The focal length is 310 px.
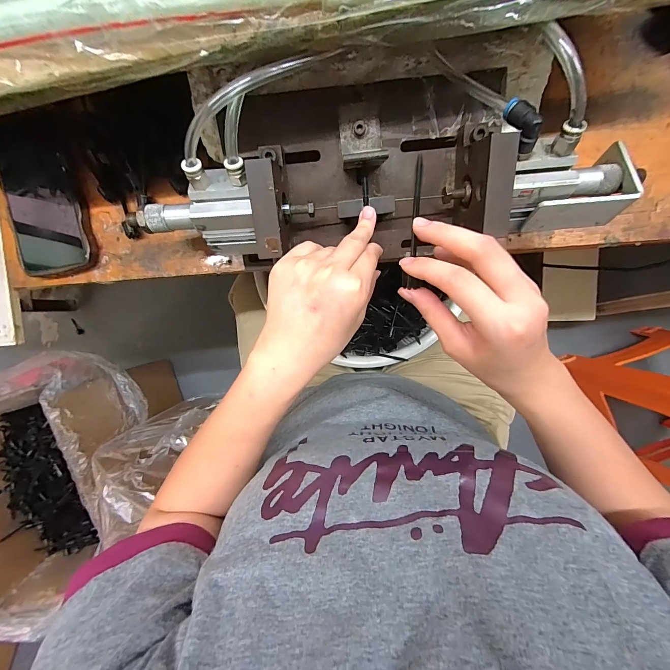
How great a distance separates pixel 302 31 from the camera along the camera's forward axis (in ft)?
0.624

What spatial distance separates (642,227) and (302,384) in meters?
0.387

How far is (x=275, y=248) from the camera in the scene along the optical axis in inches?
9.69

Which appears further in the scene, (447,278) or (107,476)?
(107,476)

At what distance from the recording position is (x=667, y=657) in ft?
0.418

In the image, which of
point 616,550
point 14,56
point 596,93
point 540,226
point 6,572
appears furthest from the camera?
point 6,572

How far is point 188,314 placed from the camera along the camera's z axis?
104.7 centimetres

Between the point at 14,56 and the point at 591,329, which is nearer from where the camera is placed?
the point at 14,56

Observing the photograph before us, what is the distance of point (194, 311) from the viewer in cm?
104.8

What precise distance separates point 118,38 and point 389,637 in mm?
358

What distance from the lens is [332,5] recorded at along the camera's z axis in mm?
182

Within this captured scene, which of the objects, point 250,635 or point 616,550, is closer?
point 250,635

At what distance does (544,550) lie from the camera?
16.4cm

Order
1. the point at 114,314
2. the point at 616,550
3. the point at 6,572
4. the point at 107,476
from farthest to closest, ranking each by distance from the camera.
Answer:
1. the point at 114,314
2. the point at 6,572
3. the point at 107,476
4. the point at 616,550

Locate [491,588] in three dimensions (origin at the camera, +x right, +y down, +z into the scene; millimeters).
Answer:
(74, 120, 146)

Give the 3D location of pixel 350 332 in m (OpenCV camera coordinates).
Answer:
(0.012, -0.002, 0.238)

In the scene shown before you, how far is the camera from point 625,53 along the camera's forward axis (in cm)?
31.0

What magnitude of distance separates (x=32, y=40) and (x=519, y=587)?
16.12 inches

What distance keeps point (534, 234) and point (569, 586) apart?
30.4 centimetres

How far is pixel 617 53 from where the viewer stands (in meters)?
0.309

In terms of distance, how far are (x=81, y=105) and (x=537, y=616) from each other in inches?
21.61

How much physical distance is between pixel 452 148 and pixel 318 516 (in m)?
0.313

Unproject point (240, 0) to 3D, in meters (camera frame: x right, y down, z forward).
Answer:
(-0.054, -0.192, 0.178)
